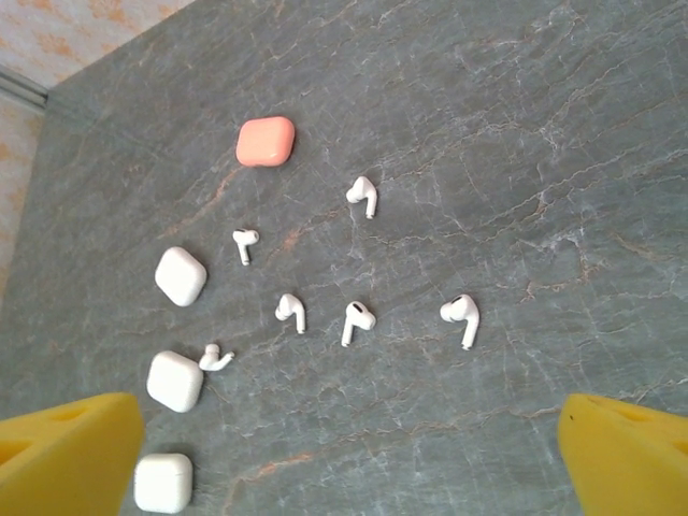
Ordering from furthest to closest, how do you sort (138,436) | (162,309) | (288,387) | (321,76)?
(162,309), (321,76), (288,387), (138,436)

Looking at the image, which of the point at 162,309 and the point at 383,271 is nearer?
the point at 383,271

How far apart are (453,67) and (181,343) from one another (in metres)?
0.34

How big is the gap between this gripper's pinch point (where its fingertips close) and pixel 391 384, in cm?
19.7

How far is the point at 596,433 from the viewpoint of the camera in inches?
3.16

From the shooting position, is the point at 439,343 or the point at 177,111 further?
the point at 177,111

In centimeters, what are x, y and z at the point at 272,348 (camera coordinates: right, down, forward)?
(-6.1, 7.6, 33.9)

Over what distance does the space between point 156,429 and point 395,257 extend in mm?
280

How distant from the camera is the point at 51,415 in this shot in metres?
0.08

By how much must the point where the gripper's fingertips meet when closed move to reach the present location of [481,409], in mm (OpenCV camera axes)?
(79, 57, 156)

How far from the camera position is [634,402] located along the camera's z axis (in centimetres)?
21.2

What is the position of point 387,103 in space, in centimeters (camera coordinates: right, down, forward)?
(3.1, -12.1, 33.7)

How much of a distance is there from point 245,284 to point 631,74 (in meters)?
0.32

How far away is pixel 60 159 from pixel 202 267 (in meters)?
0.41

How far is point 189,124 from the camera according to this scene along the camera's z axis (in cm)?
47.3

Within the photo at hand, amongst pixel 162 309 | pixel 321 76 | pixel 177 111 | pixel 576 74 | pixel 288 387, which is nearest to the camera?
pixel 576 74

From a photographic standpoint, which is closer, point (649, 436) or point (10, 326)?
point (649, 436)

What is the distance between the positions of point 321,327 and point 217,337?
0.11 m

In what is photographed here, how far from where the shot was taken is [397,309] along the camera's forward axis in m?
0.29

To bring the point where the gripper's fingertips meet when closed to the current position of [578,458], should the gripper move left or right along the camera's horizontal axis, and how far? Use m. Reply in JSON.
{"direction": "right", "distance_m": 0.047}

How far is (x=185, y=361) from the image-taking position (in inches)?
14.54

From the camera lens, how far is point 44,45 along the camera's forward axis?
65.4 centimetres

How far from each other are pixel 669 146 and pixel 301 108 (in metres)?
0.28

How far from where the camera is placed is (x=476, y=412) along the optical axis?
250 mm

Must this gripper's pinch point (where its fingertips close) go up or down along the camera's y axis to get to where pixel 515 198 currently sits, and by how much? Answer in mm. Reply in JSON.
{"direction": "up", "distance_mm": 71}

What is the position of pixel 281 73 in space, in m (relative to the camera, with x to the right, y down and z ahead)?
(-0.066, -0.178, 0.412)

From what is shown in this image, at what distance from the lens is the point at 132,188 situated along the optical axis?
19.80 inches
